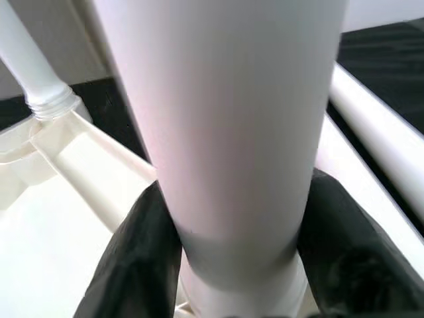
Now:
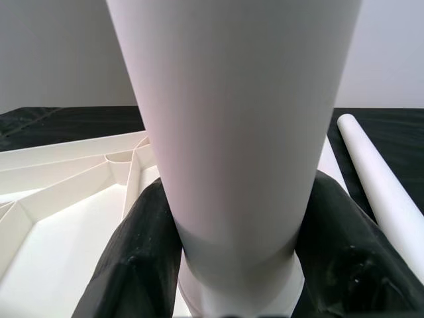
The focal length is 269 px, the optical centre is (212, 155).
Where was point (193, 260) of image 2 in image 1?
on the gripper
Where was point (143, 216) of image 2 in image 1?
on the gripper
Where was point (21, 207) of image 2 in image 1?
out of view
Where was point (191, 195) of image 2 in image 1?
moved
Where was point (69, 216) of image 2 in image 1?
out of view
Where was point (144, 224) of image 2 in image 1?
on the gripper
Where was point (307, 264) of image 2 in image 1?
on the gripper
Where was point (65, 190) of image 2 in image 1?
out of view
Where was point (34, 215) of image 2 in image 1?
out of view
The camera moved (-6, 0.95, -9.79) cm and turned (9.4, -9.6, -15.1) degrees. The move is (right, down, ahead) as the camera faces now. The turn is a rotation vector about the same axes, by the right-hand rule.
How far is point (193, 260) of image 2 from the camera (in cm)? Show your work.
Match in image 1: it moves with the camera, so can't triangulate
Depth ≈ 7.3 cm
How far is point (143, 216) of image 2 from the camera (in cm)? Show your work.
Match in image 1: it moves with the camera, so can't triangulate
Depth ≈ 6.4 cm
